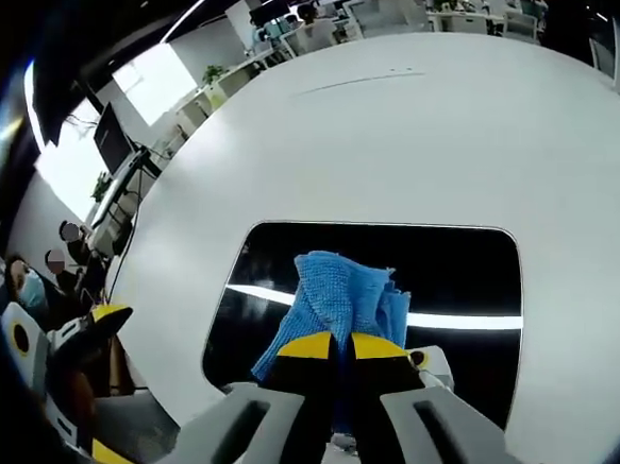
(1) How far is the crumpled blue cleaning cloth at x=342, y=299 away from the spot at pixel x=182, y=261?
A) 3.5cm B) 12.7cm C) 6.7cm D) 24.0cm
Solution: D
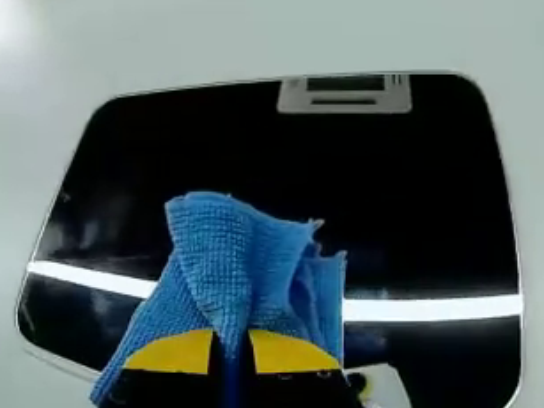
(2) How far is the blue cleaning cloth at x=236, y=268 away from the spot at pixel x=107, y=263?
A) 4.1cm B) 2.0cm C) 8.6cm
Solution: C
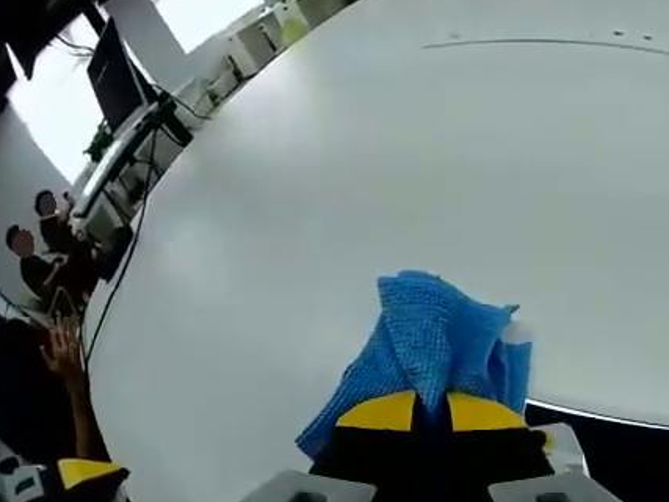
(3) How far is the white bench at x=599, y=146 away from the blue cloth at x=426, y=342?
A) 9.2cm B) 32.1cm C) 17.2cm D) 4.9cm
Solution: C
